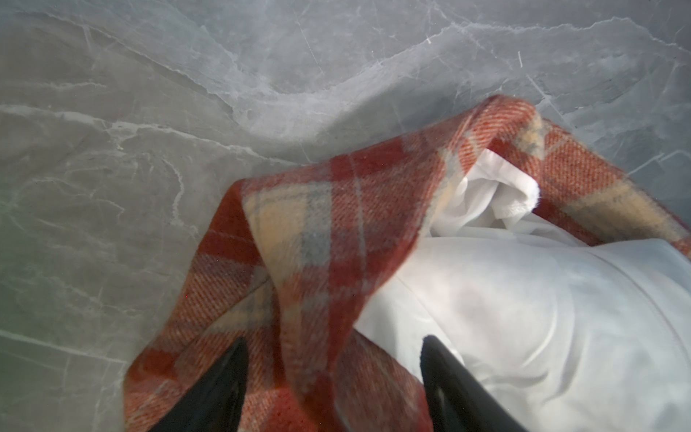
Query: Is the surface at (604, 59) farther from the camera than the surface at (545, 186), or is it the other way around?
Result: the surface at (604, 59)
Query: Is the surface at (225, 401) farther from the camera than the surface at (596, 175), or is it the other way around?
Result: the surface at (596, 175)
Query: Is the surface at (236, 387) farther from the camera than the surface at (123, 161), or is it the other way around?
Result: the surface at (123, 161)
